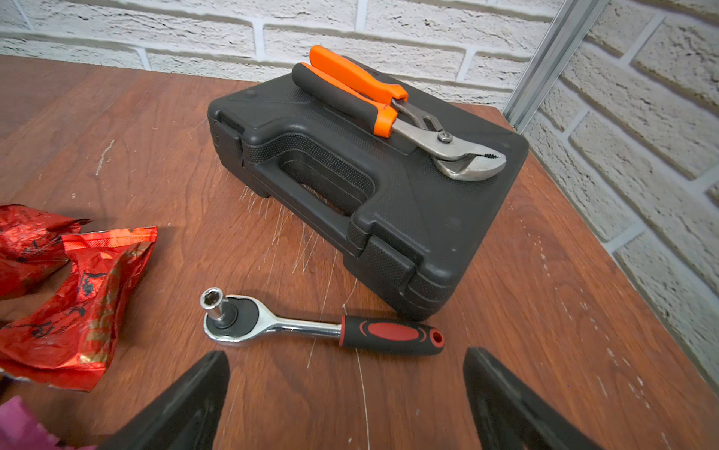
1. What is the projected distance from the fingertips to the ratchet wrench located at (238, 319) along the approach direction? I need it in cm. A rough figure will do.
5
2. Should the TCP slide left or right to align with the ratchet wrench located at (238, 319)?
left
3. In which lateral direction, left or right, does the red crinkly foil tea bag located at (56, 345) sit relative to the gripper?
left
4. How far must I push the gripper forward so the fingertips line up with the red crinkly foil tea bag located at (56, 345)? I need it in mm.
26
